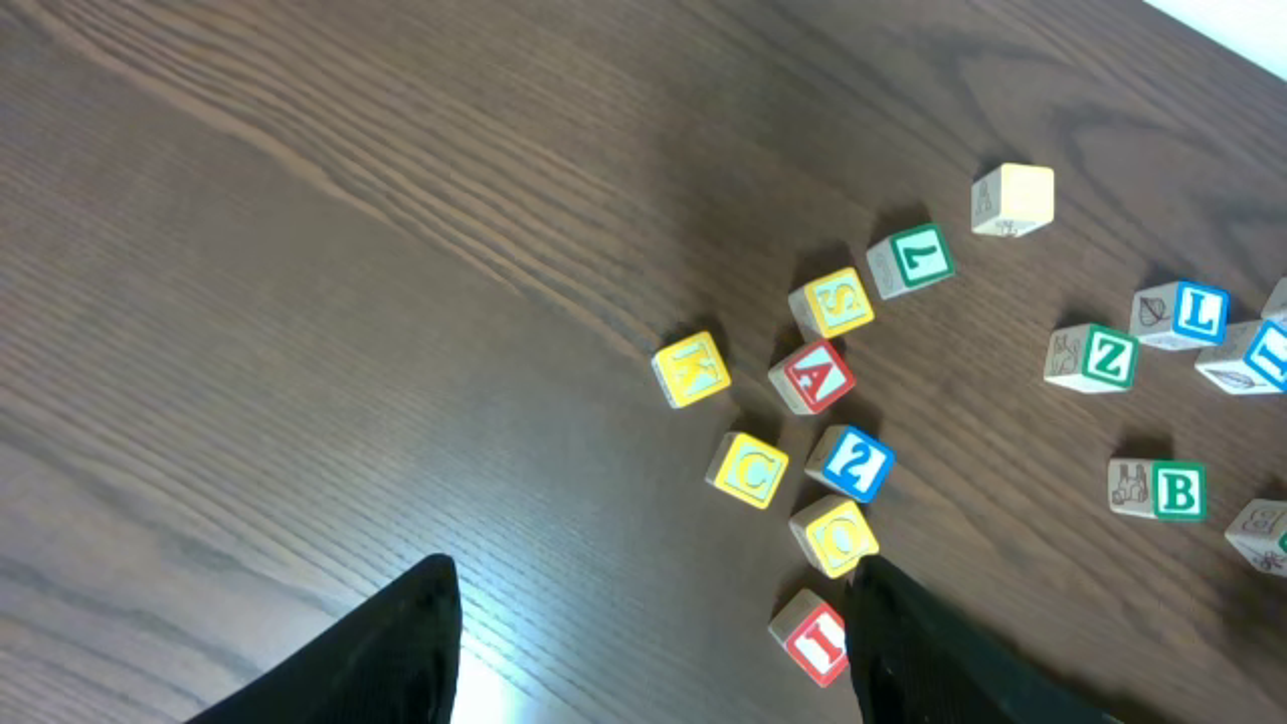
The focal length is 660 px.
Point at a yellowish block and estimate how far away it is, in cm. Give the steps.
Pixel: (1012, 198)
Edge pixels: (1013, 163), (1013, 236)
Size in pixels = 236 - 163 = 73 px
Actual size ≈ 4.0 cm
Distance = focal length * actual size / size in pixels = 660 * 4.0 / 73 = 36.2 cm
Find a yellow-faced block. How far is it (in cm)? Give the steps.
Pixel: (690, 369)
Edge pixels: (660, 384), (719, 357)
Size in pixels = sqrt((719 - 660)^2 + (384 - 357)^2) = 65 px
Actual size ≈ 3.2 cm
Distance = focal length * actual size / size in pixels = 660 * 3.2 / 65 = 32.5 cm
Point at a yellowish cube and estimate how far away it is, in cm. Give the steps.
Pixel: (749, 465)
Edge pixels: (716, 453), (778, 484)
Size in pixels = sqrt((778 - 716)^2 + (484 - 453)^2) = 69 px
Actual size ≈ 3.4 cm
Distance = focal length * actual size / size in pixels = 660 * 3.4 / 69 = 32.5 cm
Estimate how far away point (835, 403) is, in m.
0.364
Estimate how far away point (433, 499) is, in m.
0.342
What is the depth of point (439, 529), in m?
0.341
